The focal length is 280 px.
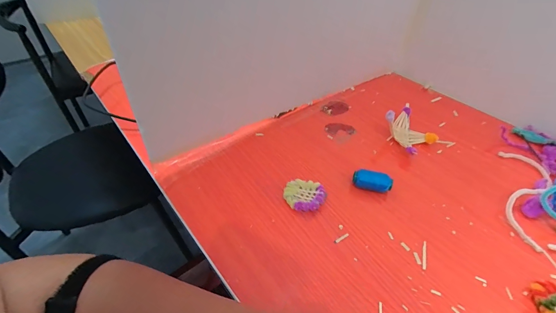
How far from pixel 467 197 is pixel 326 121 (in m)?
0.26

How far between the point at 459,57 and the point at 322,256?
579 millimetres

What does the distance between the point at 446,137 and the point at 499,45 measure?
0.27 m

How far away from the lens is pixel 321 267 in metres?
0.34

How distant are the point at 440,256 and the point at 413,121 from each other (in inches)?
11.14

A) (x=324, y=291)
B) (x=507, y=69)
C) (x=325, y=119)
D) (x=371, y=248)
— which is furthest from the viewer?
(x=507, y=69)

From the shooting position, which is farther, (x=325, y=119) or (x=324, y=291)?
(x=325, y=119)

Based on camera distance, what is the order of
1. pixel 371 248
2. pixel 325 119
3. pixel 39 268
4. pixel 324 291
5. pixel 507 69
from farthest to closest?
1. pixel 507 69
2. pixel 325 119
3. pixel 371 248
4. pixel 324 291
5. pixel 39 268

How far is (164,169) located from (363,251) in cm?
30.6

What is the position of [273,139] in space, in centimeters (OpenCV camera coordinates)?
(-0.8, -3.0, 50.8)

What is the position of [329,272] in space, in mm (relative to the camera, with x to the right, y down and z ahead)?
(60, 135, 331)

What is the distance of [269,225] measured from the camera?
0.38 meters

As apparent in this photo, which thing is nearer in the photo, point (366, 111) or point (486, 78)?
point (366, 111)

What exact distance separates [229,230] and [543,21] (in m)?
0.70

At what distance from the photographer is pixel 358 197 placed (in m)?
0.42

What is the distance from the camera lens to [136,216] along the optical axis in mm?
1098

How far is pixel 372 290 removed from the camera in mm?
318

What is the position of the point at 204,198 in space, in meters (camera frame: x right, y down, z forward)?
(-0.106, 0.061, 0.410)

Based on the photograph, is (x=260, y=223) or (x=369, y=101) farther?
(x=369, y=101)

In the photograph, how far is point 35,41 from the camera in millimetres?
1237

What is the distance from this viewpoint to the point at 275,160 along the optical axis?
0.47 m

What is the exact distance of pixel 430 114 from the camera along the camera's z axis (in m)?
0.57

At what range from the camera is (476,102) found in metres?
0.66
